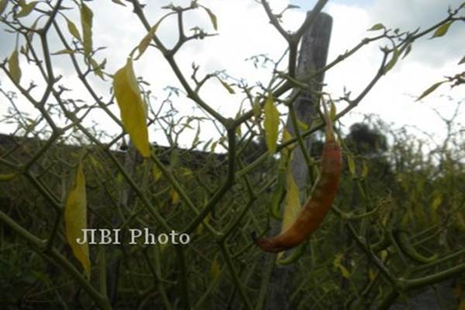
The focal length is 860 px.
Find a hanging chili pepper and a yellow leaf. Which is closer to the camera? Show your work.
Hanging chili pepper: at (313, 201), depth ~ 49.7 cm
Yellow leaf: at (77, 219), depth ~ 57.5 cm
Depths: 49.7 < 57.5
Closer to the camera: hanging chili pepper
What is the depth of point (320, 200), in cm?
49.7
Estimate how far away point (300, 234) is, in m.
0.495
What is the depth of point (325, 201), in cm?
49.7
